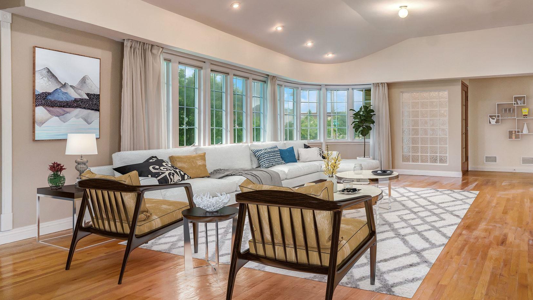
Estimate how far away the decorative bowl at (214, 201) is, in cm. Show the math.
Edge pixels: (193, 199), (229, 199)
True span: about 27.1 cm
Apparent span = 229 - 193 = 36 px
Focal length: about 360 px
Depth = focal length * true span / apparent span = 360 * 27.1 / 36 = 271.0 cm
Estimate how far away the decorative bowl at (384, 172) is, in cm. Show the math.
Edge pixels: (371, 172), (393, 172)
True span: about 32.3 cm
Apparent span = 393 - 371 = 22 px
Depth = focal length * true span / apparent span = 360 * 32.3 / 22 = 528.5 cm
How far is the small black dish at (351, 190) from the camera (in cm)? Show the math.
Edge pixels: (337, 191), (360, 190)
True span: about 25.5 cm
Apparent span = sqrt((360 - 337)^2 + (191 - 190)^2) = 23 px
Depth = focal length * true span / apparent span = 360 * 25.5 / 23 = 399.1 cm
